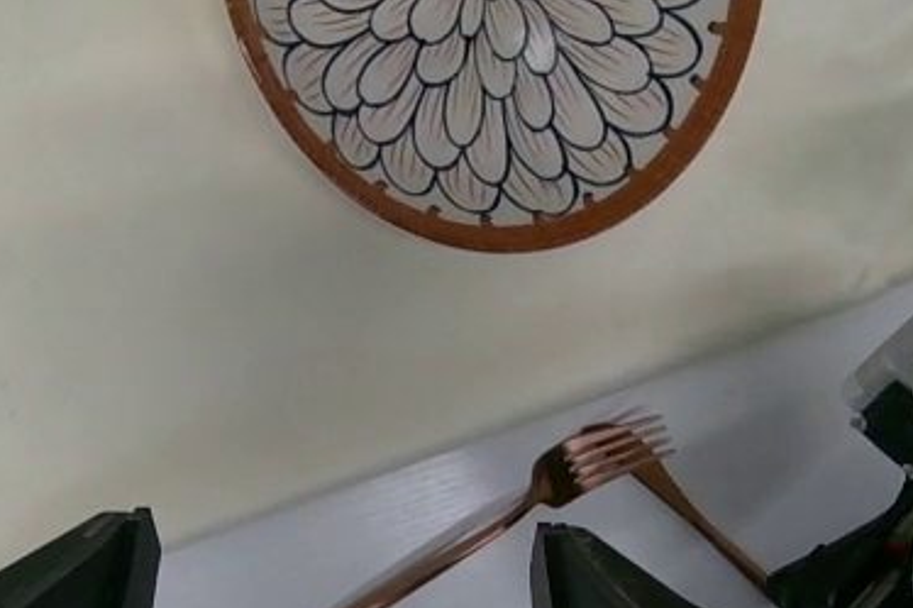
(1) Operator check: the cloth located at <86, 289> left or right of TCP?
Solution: left
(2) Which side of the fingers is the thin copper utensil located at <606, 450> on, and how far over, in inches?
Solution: right: 4.1 in
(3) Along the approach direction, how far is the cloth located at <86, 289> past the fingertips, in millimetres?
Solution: 163 mm
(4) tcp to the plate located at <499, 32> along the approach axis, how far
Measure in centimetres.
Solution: 25.7 cm
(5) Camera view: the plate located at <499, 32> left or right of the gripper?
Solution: right
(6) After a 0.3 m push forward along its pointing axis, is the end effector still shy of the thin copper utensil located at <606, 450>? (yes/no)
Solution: no
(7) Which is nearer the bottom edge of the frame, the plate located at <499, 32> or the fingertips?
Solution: the fingertips
